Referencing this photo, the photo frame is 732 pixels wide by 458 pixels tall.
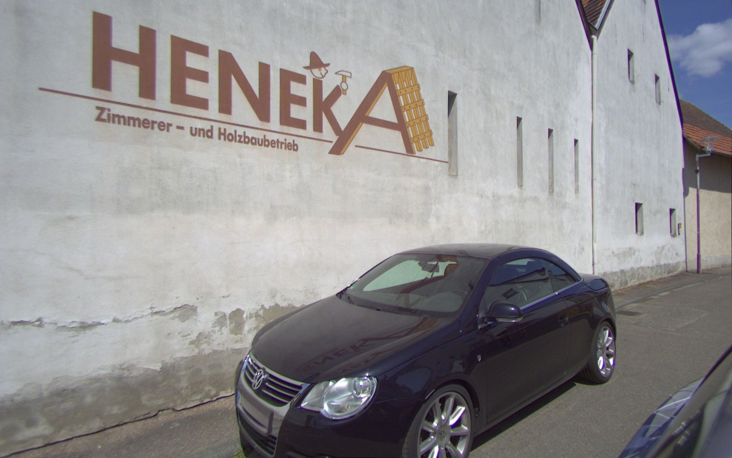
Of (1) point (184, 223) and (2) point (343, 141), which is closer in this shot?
(1) point (184, 223)

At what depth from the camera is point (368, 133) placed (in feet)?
15.5

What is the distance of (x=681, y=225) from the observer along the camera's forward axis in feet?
46.1

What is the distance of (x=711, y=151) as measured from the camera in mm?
13951

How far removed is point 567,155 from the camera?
8.08 meters

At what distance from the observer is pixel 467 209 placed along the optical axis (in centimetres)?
593

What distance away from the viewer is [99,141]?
2.99m

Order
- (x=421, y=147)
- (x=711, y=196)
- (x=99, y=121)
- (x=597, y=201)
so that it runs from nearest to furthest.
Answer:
(x=99, y=121) < (x=421, y=147) < (x=597, y=201) < (x=711, y=196)

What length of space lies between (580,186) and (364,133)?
20.5 ft

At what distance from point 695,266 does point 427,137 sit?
15.6 meters

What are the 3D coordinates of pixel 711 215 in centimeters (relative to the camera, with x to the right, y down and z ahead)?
(1461, -37, 1576)

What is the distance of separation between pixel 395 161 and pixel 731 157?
20.3 meters

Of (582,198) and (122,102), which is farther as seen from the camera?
(582,198)

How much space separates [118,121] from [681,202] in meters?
17.7

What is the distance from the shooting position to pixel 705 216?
15.4 meters

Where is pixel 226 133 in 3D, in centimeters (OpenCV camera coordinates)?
(-127, -83, 357)

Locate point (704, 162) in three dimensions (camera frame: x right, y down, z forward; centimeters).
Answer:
(1407, -246, 1549)

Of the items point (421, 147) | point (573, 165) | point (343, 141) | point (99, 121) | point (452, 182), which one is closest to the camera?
point (99, 121)

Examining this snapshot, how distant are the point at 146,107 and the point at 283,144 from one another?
1.29m

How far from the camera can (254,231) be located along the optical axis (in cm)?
375

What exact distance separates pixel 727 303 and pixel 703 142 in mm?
9596

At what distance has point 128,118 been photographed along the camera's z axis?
308 centimetres

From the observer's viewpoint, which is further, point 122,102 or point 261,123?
point 261,123
